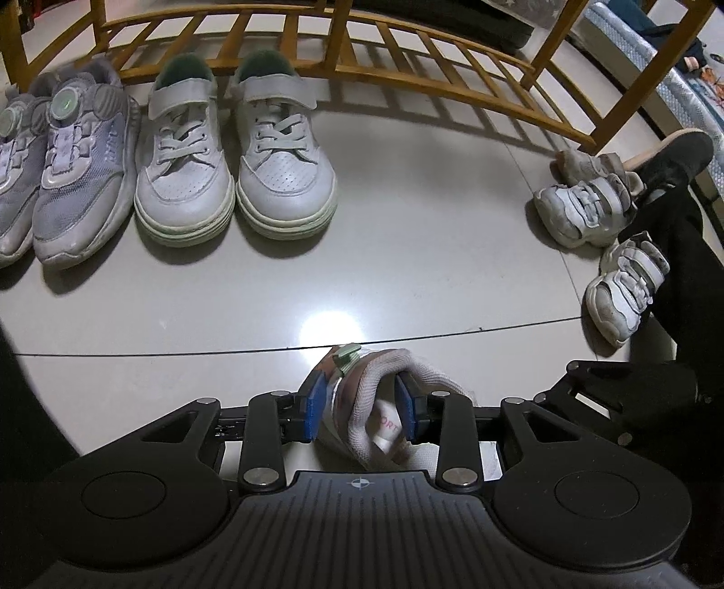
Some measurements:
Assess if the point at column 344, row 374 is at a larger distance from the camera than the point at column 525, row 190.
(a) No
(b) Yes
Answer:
a
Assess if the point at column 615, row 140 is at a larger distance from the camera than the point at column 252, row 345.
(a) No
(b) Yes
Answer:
b
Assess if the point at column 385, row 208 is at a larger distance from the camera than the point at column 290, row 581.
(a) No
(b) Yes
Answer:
b
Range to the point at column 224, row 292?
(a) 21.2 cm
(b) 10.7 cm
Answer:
a
